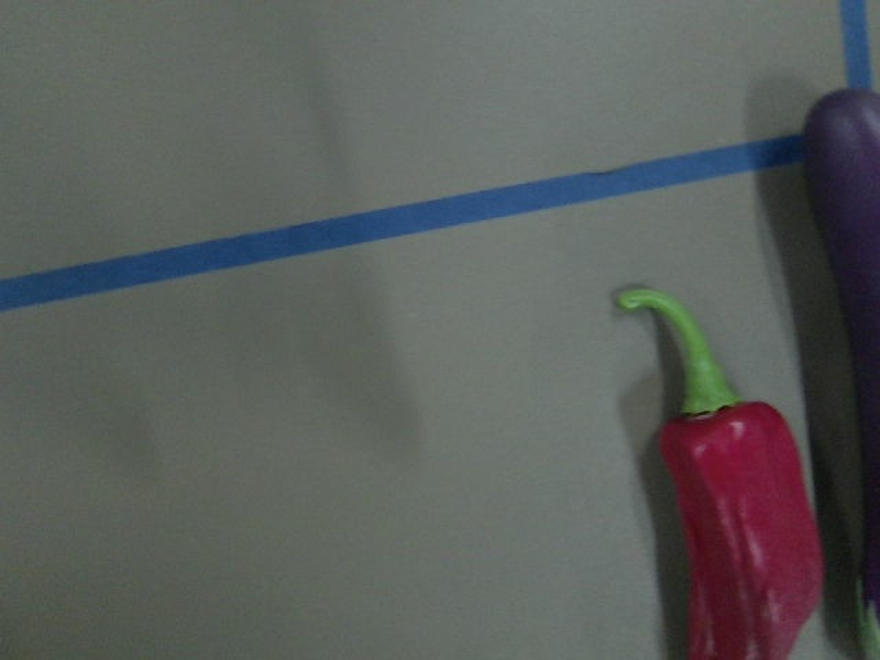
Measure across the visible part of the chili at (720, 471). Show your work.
Real span ≈ 4.3 cm
Opposite edges: (672, 481), (799, 455)
Apparent span = √((799 - 672)² + (481 - 455)²) = 130 px
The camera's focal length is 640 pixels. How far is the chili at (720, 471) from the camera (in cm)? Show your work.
Distance = focal length · real span / apparent span = 640 · 4.3 / 130 = 21.2 cm
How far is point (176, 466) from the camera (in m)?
0.220
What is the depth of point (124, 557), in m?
0.222
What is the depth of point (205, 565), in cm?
22.6
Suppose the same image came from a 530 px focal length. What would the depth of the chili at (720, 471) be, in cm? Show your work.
Distance = focal length · real span / apparent span = 530 · 4.3 / 130 = 17.5 cm
